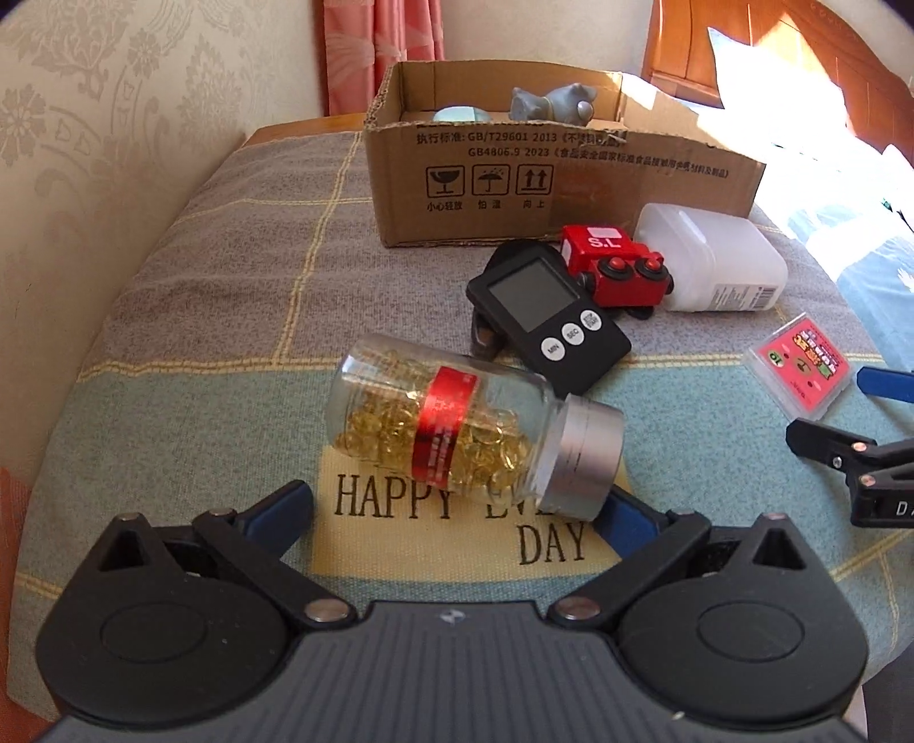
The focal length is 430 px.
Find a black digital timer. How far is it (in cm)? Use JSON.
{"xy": [528, 298], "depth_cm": 18.7}
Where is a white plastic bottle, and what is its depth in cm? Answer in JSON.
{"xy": [721, 264], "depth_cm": 18.5}
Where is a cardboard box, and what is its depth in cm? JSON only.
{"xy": [468, 182], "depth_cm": 20.9}
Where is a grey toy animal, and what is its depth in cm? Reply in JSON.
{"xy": [569, 104], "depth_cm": 28.8}
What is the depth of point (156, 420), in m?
0.168
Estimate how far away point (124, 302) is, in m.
0.210
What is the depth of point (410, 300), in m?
0.213
